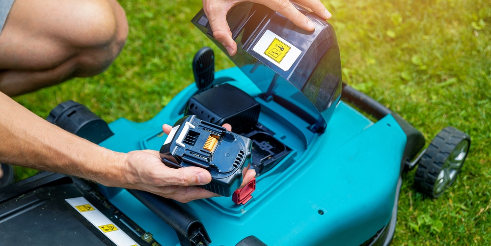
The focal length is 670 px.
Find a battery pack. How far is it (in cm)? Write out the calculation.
Pixel: (225, 107)
Endpoints: (189, 100), (259, 113)
Size in pixels = sqrt((259 - 189)**2 + (113 - 100)**2) = 71 px
Real size ~ 11.4 cm
Depth = focal length * real size / size in pixels = 670 * 11.4 / 71 = 107.6 cm
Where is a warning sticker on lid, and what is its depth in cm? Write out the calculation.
Pixel: (277, 50)
Endpoints: (259, 40), (295, 60)
Size in pixels = sqrt((295 - 259)**2 + (60 - 40)**2) = 41 px
Real size ~ 6.2 cm
Depth = focal length * real size / size in pixels = 670 * 6.2 / 41 = 101.3 cm
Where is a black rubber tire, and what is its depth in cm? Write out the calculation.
Pixel: (442, 162)
Endpoints: (423, 193), (460, 131)
Size in pixels = sqrt((460 - 423)**2 + (193 - 131)**2) = 72 px
Real size ~ 13.0 cm
Depth = focal length * real size / size in pixels = 670 * 13.0 / 72 = 121.0 cm
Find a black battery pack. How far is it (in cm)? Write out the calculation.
Pixel: (208, 152)
Endpoints: (169, 134), (242, 169)
Size in pixels = sqrt((242 - 169)**2 + (169 - 134)**2) = 81 px
Real size ~ 11.4 cm
Depth = focal length * real size / size in pixels = 670 * 11.4 / 81 = 94.3 cm
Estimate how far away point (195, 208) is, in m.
1.021
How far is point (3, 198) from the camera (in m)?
1.016
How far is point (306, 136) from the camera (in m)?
1.122
